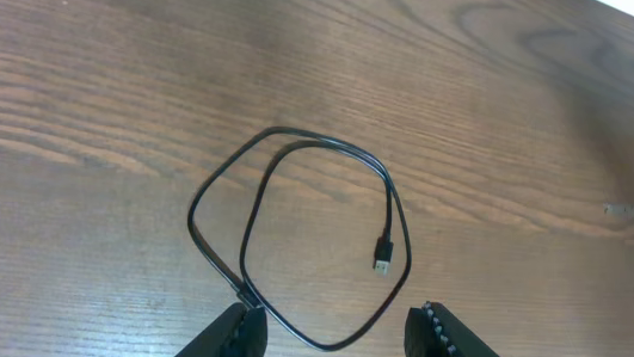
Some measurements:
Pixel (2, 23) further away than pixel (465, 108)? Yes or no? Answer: no
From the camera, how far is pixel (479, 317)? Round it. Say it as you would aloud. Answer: forty-two centimetres
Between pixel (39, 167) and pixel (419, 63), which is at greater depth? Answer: pixel (419, 63)
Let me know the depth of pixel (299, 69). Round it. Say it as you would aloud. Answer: forty centimetres
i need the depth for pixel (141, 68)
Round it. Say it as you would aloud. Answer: thirty-five centimetres
